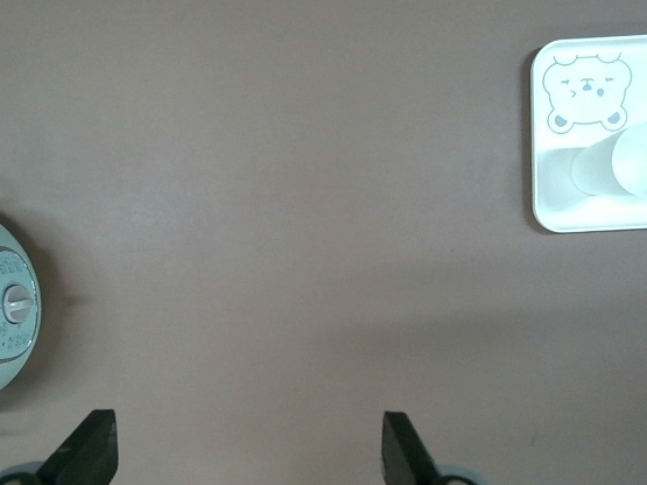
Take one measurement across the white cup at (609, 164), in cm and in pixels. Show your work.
Actual span ~ 6.4 cm
Endpoints: (609, 136), (609, 195)
Span in pixels = 195 - 136 = 59 px
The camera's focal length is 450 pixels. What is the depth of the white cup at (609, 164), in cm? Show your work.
Depth = focal length * actual span / span in pixels = 450 * 6.4 / 59 = 48.8 cm
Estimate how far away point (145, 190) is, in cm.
54.2
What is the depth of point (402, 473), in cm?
12.5
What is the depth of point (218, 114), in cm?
53.5
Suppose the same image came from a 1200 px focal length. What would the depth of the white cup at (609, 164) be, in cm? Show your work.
Depth = focal length * actual span / span in pixels = 1200 * 6.4 / 59 = 130.2 cm
